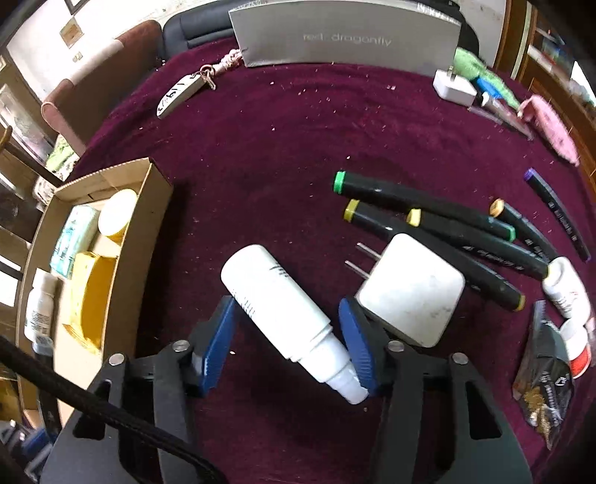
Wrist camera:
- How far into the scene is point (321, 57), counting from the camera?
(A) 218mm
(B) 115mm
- A
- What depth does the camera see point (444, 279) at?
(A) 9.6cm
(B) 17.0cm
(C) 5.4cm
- A
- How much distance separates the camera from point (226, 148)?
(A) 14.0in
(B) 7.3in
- B
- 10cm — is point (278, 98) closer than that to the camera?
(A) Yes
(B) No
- B
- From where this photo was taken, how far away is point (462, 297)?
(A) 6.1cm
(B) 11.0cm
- B
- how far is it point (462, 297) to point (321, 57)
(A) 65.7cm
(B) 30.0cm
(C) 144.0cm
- B
